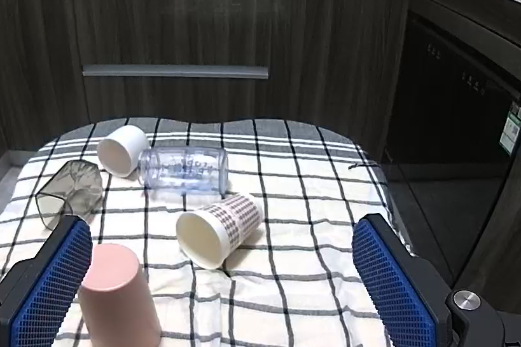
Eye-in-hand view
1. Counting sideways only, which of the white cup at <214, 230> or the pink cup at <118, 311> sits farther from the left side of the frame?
The white cup
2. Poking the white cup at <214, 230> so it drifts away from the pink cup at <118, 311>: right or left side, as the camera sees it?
Left
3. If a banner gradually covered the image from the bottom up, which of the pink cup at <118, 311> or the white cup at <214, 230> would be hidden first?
The pink cup
